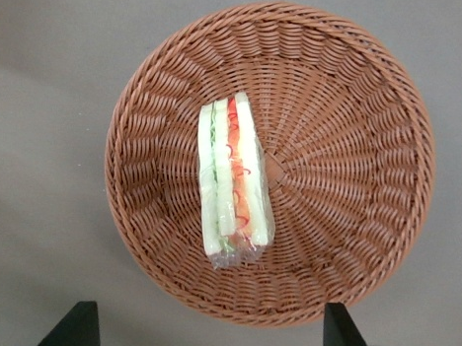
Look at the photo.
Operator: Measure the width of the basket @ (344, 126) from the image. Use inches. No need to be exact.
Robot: 11
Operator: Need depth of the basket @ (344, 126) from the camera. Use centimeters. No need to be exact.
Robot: 37
